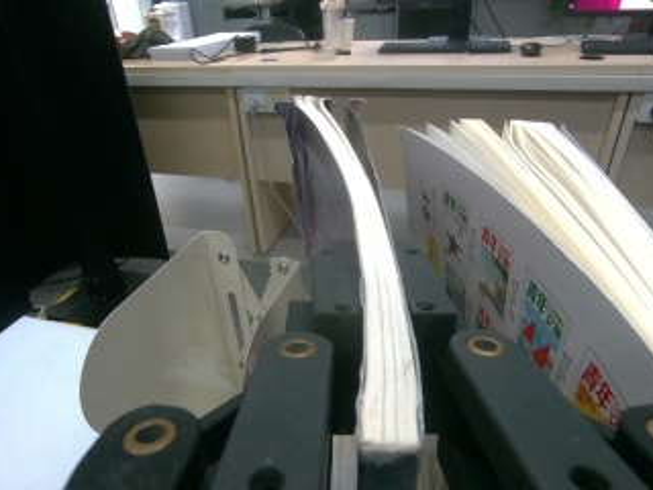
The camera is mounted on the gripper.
1. Figure out whether pixel (x=294, y=346) or pixel (x=256, y=74) is nearer the camera. Format: JSON
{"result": "pixel (x=294, y=346)"}
2. Find the depth of pixel (x=637, y=297). In m, please. Format: JSON
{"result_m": 0.10}
3. Find which of pixel (x=288, y=246) and pixel (x=196, y=64) lies farther from the camera. Format: JSON
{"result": "pixel (x=288, y=246)"}
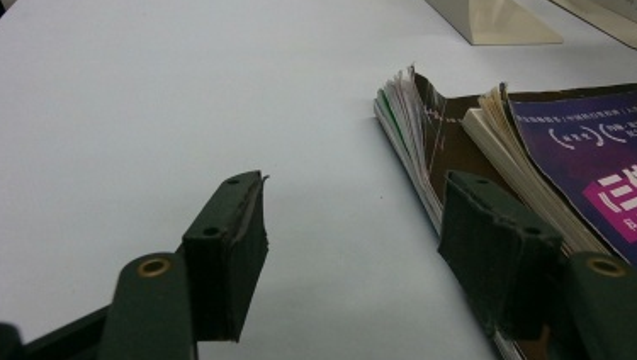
4. Figure out whether pixel (x=172, y=235) or pixel (x=19, y=128) is nearer the camera. Format: JSON
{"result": "pixel (x=172, y=235)"}
5. Find the depth of pixel (x=228, y=126). In m, please. Format: JSON
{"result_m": 0.18}
6. Find which of pixel (x=464, y=241) and pixel (x=445, y=170) lies farther from the camera. Format: JSON
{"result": "pixel (x=445, y=170)"}
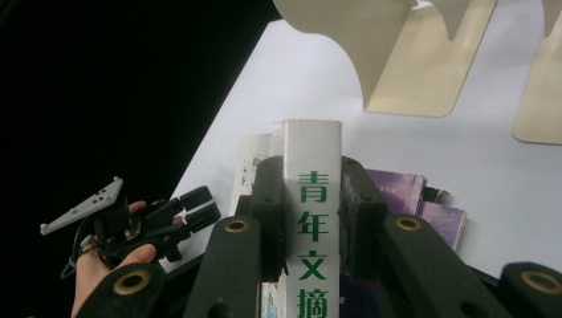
7. Figure out whether pixel (x=241, y=77) or pixel (x=138, y=157) is nearer the camera. Format: JSON
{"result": "pixel (x=241, y=77)"}
8. Find the depth of pixel (x=275, y=277). In m, please. Format: JSON
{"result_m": 0.08}
9. Find which of pixel (x=280, y=41) and pixel (x=324, y=272) lies farther from the camera. Format: JSON
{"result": "pixel (x=280, y=41)"}
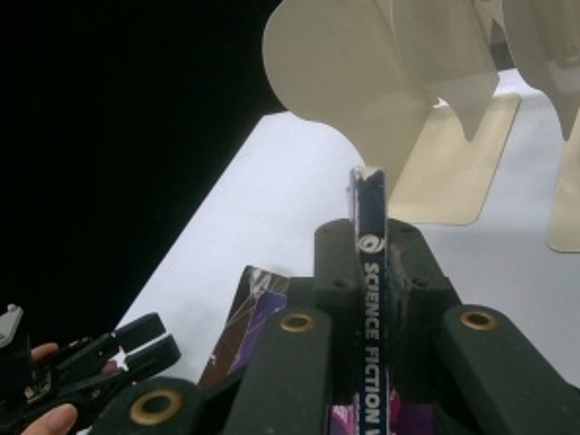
10. Figure out whether pixel (x=379, y=104) or pixel (x=79, y=260) is nearer the camera. Format: JSON
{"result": "pixel (x=379, y=104)"}
11. Find the depth of pixel (x=362, y=12). In m, please. Format: JSON
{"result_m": 0.33}
12. Find which of pixel (x=465, y=346) and pixel (x=331, y=8) lies farther from the camera. Format: JSON
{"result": "pixel (x=331, y=8)"}
